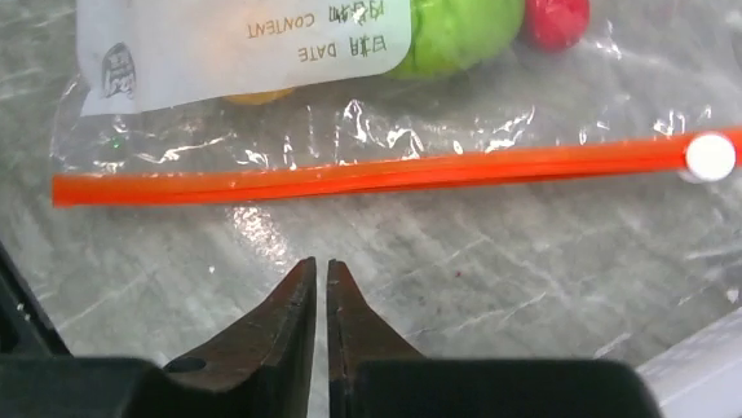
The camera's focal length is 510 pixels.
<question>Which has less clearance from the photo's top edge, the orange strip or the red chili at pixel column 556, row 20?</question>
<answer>the red chili</answer>
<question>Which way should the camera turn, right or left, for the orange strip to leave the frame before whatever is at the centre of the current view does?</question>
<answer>left</answer>
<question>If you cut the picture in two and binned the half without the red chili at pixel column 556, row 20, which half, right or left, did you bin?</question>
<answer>left</answer>
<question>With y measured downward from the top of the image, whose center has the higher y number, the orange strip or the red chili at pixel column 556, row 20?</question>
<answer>the orange strip</answer>
